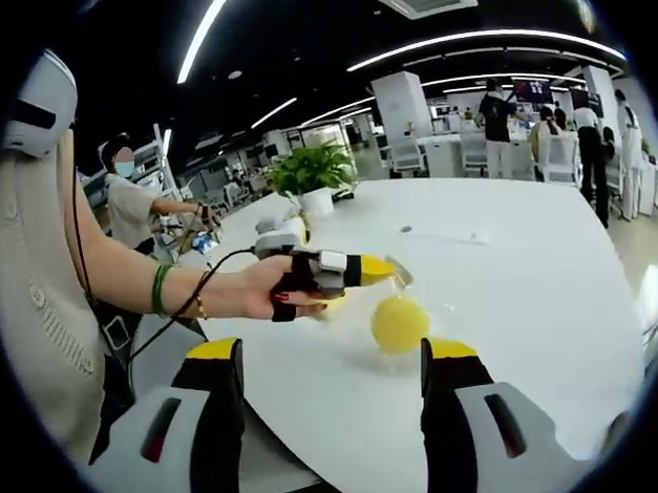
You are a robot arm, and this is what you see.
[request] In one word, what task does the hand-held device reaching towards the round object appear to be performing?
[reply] Grasping
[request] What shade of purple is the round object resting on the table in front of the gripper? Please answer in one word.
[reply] Yellow
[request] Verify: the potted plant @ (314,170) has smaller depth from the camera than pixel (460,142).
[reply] yes
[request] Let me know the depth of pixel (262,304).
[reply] 0.26 metres
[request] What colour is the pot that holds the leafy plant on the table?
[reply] The pot is white.
